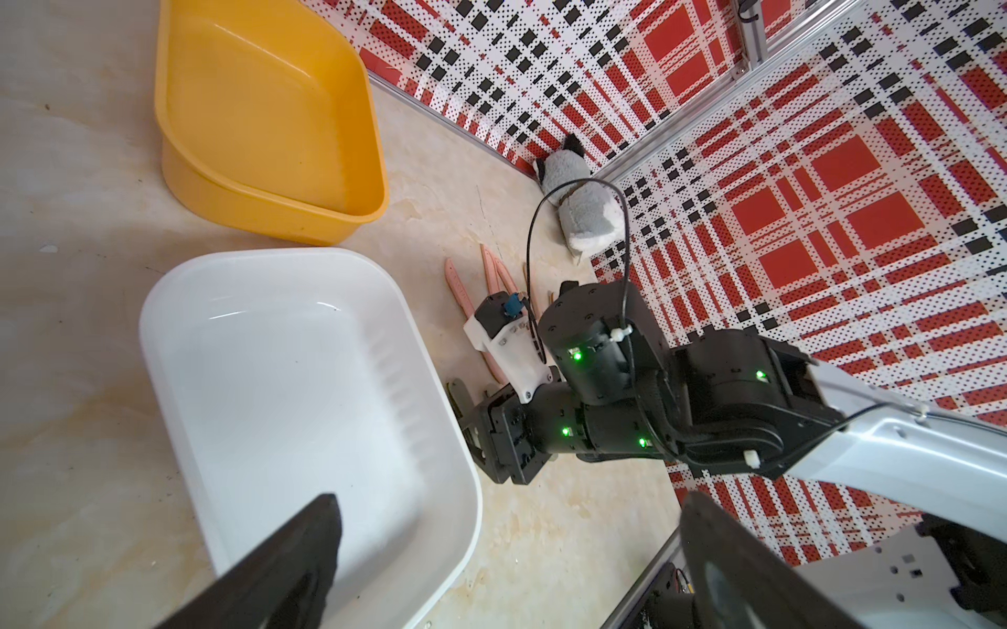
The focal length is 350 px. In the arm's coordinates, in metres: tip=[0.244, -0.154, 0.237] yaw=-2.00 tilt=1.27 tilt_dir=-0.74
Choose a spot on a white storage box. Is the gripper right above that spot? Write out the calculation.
White storage box: pixel (302, 400)
Where the gripper would land: (251, 568)
Error right in the picture: about -0.008 m, after correcting for the viewing angle (in raw pixels, the point is right of the landing spot)
Error up in the picture: about 0.101 m
Picture right, in the arm's axes = (cos(yaw), sin(yaw)) = (cos(-2.00), sin(-2.00)) = (-0.416, -0.909)
Picture up, in the arm's axes = (-sin(yaw), cos(yaw)) = (0.909, -0.416)
Move = error right * picture right + error up * picture up = -0.008 * (-0.416, -0.909) + 0.101 * (0.909, -0.416) = (0.095, -0.035) m
Target = tip + move = (0.244, -0.154) + (0.095, -0.035) = (0.339, -0.189) m
Length of the move = sqrt(0.095^2 + (-0.035)^2) = 0.101 m
Lined up (within 0.02 m)? 0.101 >= 0.02, so no
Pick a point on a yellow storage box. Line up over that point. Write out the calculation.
Yellow storage box: pixel (270, 153)
Where the gripper would land: (251, 568)
Error right in the picture: about -0.111 m, after correcting for the viewing angle (in raw pixels, the point is right of the landing spot)
Error up in the picture: about 0.302 m
Picture right, in the arm's axes = (cos(yaw), sin(yaw)) = (cos(-2.00), sin(-2.00)) = (-0.416, -0.909)
Picture up, in the arm's axes = (-sin(yaw), cos(yaw)) = (0.909, -0.416)
Move = error right * picture right + error up * picture up = -0.111 * (-0.416, -0.909) + 0.302 * (0.909, -0.416) = (0.321, -0.025) m
Target = tip + move = (0.244, -0.154) + (0.321, -0.025) = (0.565, -0.179) m
Length of the move = sqrt(0.321^2 + (-0.025)^2) = 0.322 m
Already lined up (within 0.02 m)? 0.322 >= 0.02, so no
